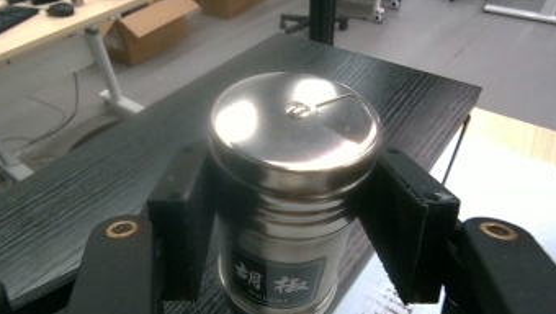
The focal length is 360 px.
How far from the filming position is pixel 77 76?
6.978ft

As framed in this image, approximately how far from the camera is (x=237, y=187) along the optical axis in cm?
7.4

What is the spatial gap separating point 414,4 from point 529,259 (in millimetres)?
3055

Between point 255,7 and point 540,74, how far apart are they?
195.6 centimetres

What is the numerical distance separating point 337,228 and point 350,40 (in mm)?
2409

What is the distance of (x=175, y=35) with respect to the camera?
7.722 ft

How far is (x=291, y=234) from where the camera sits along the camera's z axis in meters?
0.078

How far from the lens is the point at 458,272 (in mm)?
71

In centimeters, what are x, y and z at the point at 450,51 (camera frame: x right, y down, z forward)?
(101.1, -62.2, 216.2)

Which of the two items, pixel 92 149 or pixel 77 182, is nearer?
pixel 77 182

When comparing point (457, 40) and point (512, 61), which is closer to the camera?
point (512, 61)

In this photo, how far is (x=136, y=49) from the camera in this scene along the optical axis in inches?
83.82

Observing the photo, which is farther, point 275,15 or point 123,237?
point 275,15

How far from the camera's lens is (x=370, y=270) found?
0.407m

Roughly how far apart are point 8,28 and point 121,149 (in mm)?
1188

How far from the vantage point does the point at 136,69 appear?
2154mm

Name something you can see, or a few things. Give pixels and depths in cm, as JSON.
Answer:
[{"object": "steel shaker", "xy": [291, 205], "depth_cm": 7.2}, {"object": "dark label", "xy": [277, 278], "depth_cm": 8.7}]

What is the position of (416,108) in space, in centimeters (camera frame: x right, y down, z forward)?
(9.9, -3.5, 26.4)
